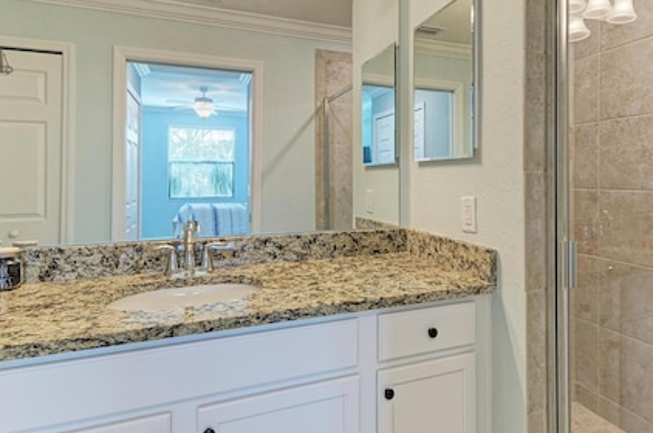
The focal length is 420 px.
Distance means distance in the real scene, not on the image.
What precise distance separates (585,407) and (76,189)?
6.44 ft

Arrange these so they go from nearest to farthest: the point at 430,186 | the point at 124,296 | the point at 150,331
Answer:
the point at 150,331
the point at 124,296
the point at 430,186

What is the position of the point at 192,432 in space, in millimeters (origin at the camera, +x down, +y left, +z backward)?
(494, 303, -1072)

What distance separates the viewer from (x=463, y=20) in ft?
4.44

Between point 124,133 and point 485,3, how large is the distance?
1.29 meters

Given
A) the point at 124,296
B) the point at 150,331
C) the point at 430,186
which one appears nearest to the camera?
the point at 150,331

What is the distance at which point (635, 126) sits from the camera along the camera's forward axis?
5.20 feet

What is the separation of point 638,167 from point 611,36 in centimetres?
53

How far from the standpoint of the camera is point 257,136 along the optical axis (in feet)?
5.48

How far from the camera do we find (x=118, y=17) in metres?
1.47

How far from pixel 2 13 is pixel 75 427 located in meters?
1.23

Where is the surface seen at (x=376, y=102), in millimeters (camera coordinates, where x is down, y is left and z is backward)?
(-493, -221, -1767)

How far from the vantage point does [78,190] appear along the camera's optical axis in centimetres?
147

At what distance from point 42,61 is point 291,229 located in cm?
100

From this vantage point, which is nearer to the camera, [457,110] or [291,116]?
[457,110]

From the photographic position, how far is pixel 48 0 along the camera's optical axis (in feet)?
4.53

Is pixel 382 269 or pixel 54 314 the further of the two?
pixel 382 269

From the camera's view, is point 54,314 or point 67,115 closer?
point 54,314

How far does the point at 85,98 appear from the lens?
1462 mm

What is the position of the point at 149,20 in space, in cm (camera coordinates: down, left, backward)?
(-70, 62, -150)

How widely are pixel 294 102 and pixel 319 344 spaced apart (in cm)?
99

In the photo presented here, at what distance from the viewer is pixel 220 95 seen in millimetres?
1611

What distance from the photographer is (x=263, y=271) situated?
154cm
